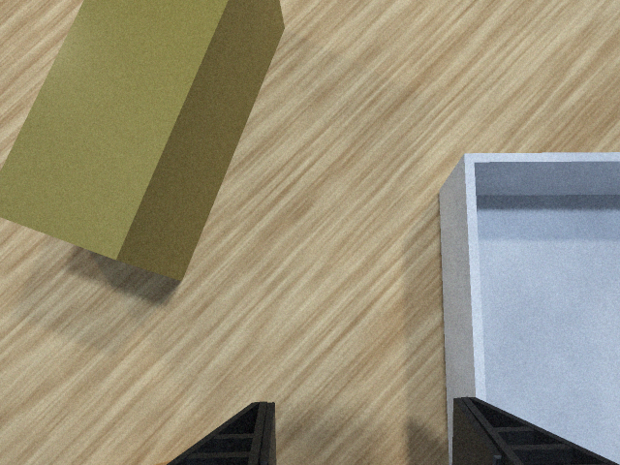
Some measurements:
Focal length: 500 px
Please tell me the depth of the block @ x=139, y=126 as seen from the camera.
Maybe 15.3 cm.

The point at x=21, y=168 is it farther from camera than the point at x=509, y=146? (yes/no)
no

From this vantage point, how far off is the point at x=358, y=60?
22.0 cm.

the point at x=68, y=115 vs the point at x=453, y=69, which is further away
The point at x=453, y=69 lies farther out.

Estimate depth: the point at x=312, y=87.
21.9 cm from the camera.

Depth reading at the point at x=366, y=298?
About 20.0 cm from the camera.

